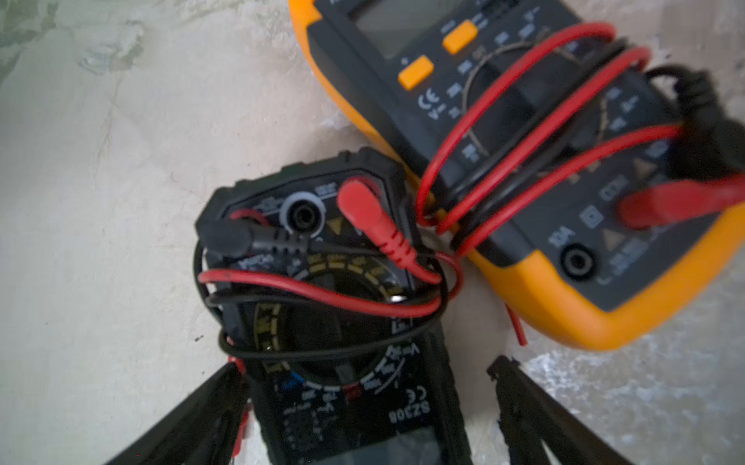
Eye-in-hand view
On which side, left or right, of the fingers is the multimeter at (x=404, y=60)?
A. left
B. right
B
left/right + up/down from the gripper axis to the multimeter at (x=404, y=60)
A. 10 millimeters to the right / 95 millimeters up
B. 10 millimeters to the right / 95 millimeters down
A
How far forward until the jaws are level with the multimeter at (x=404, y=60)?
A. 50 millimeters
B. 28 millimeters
B
